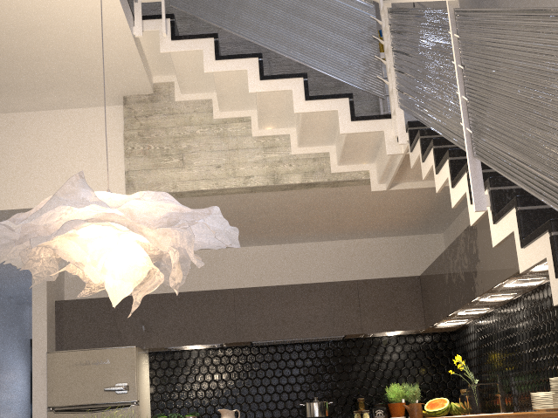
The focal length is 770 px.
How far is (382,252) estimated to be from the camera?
26.1 ft

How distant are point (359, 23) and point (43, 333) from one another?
13.2 ft

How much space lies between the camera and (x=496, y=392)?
20.9 feet

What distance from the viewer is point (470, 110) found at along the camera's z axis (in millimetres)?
3330

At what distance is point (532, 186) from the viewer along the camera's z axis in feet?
8.63

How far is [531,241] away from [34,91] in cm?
435

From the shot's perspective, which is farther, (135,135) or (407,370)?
(407,370)

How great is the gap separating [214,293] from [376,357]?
5.70ft

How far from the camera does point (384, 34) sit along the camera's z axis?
5321mm

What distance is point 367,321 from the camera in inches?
291

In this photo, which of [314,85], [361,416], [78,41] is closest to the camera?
[78,41]

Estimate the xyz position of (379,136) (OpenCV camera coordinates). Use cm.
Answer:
(70, -50, 545)

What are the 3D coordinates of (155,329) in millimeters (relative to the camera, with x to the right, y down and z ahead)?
(-1186, 1161, 7371)

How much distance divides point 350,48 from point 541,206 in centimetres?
266

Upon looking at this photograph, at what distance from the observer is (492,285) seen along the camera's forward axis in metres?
5.14

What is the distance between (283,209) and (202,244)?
3101 millimetres

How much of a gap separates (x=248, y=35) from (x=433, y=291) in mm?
2987

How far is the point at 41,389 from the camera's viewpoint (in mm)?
6933

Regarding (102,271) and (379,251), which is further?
(379,251)

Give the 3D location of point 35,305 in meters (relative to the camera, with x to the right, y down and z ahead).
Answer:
(-2.28, 0.91, 7.15)

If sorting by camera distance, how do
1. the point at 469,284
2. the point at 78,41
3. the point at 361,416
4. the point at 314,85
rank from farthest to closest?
the point at 361,416 → the point at 314,85 → the point at 469,284 → the point at 78,41

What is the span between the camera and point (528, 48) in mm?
2600

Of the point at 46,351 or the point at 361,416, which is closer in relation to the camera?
the point at 46,351
